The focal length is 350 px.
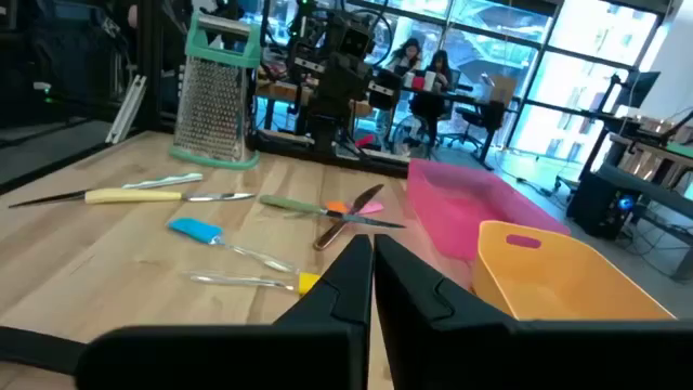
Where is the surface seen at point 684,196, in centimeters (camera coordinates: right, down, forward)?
(278.7, 3.0, 285.5)

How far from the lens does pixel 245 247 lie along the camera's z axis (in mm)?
415

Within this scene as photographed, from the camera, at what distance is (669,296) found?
232.7 cm

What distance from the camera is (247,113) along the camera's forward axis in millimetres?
623

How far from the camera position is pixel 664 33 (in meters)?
3.895

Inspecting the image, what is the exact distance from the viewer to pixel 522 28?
13.694 ft

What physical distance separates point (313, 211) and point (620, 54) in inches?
208.58

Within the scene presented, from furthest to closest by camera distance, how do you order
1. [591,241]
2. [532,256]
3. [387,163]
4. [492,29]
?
[492,29], [591,241], [387,163], [532,256]

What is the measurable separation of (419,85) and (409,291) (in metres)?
3.812

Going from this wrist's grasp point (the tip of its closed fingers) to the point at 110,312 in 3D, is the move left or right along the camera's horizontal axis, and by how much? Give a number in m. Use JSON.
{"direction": "left", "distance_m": 0.203}

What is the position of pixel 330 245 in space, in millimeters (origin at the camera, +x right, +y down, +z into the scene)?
(-17, 68, 460)

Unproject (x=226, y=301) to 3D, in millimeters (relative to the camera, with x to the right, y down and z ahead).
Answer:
(-110, 102, 329)

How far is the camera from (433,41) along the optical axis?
426.8 centimetres

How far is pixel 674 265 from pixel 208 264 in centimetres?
365.8

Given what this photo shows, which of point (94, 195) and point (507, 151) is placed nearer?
point (94, 195)

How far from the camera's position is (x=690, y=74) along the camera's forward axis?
11.095 ft

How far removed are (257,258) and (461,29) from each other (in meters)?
4.600

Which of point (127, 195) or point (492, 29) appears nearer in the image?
point (127, 195)

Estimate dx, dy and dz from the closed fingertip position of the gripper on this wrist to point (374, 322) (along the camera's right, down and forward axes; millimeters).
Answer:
(19, 107, 234)

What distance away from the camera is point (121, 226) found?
398 mm

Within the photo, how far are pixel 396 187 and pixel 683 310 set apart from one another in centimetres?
262.3

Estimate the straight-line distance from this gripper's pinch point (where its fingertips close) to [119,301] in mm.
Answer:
290

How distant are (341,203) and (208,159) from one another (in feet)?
0.810

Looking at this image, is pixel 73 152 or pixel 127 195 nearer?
pixel 127 195

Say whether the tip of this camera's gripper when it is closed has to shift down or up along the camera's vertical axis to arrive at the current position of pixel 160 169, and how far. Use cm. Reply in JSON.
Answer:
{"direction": "up", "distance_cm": 5.6}

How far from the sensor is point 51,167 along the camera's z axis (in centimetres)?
49.1

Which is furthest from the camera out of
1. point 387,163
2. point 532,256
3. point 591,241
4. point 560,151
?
point 560,151
